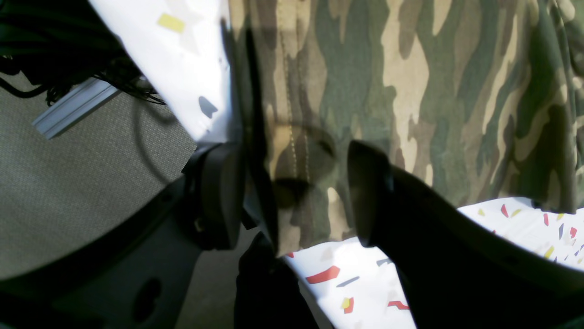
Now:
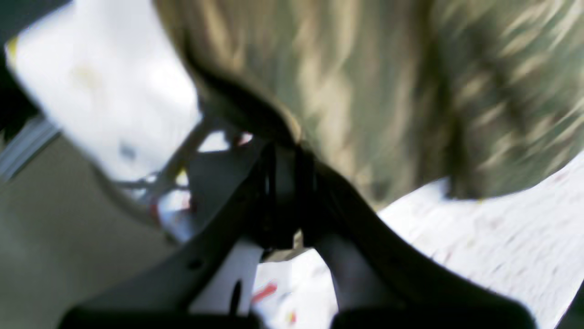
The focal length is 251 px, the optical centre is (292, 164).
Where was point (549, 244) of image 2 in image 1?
out of view
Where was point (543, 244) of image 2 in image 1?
out of view
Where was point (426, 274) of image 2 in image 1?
on the gripper
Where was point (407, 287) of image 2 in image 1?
on the gripper
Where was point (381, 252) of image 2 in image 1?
on the gripper
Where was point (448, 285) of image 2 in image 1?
on the gripper
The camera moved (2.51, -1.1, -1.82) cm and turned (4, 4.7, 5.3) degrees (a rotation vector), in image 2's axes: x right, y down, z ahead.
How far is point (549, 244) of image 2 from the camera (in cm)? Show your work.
Same point in image 1: out of view, so can't triangulate
Estimated depth ≈ 29.1 cm
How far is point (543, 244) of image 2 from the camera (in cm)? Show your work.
Same point in image 1: out of view, so can't triangulate
Estimated depth ≈ 28.7 cm
